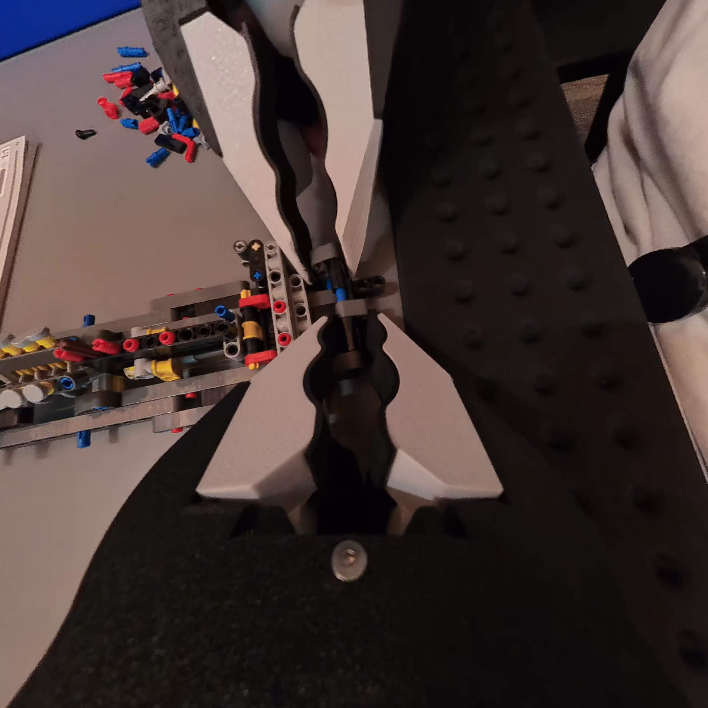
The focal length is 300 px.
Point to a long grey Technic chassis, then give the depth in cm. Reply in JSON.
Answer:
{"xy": [173, 356], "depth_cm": 14.1}

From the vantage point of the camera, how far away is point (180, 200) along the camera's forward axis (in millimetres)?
197

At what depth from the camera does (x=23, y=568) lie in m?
0.146

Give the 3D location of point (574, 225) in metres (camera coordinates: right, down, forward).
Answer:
(0.101, -0.059, 0.136)

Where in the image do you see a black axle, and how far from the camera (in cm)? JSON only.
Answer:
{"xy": [346, 344], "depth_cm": 13.4}

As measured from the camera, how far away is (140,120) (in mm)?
223

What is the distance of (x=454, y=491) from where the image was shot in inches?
2.53

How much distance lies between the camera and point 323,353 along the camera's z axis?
0.107 m

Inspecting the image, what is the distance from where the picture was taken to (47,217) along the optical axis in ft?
0.683

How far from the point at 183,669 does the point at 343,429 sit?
10.7cm

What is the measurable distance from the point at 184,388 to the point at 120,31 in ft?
1.101

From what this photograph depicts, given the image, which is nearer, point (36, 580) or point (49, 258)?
point (36, 580)

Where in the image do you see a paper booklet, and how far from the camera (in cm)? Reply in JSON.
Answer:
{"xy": [11, 191], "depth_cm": 21.4}

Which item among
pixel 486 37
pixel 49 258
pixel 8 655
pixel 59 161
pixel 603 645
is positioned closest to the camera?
pixel 603 645

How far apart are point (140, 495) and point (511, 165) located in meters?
0.195

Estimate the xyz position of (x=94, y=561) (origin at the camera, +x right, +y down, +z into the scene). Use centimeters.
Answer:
(-4.7, 3.7, 5.3)

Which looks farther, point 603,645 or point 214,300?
point 214,300

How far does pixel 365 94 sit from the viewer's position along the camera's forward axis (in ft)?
0.350

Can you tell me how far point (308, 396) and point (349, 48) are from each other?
0.119 meters

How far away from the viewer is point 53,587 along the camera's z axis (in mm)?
142
